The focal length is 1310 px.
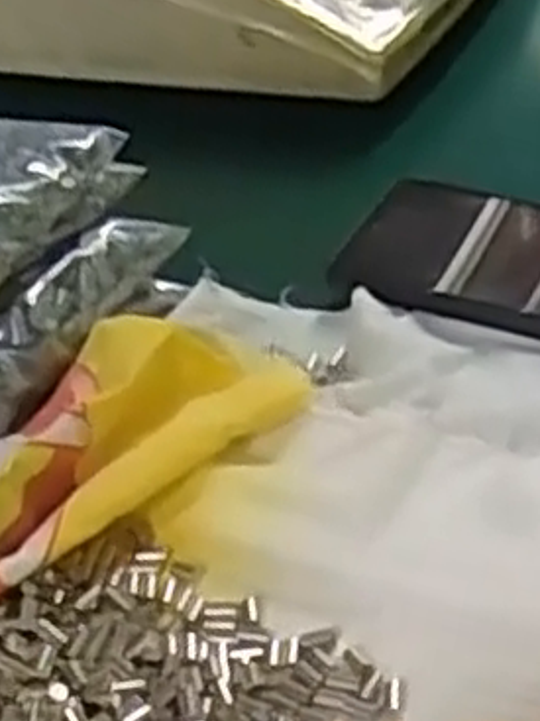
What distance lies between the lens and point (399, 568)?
1.360 ft

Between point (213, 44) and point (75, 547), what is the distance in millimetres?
337

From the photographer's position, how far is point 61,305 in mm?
502

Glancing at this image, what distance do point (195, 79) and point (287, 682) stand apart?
408 millimetres

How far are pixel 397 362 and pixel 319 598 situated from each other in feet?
0.386

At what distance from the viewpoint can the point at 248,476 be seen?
1.526 feet

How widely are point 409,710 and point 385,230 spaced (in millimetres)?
243

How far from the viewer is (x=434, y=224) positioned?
0.567 m

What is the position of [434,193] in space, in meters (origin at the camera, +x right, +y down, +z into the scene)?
(0.072, -0.072, 0.575)

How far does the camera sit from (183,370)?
48.9 centimetres

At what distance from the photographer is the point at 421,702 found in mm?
381

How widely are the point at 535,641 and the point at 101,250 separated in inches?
9.22

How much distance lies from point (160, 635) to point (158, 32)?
38.5cm

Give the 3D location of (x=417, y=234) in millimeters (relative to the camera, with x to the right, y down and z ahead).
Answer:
(63, -53, 566)

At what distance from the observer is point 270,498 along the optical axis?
456mm

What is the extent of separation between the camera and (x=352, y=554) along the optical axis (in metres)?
0.424

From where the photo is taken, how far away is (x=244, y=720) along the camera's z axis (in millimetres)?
377

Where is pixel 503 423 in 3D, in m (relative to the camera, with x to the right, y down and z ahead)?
(0.085, 0.023, 0.470)
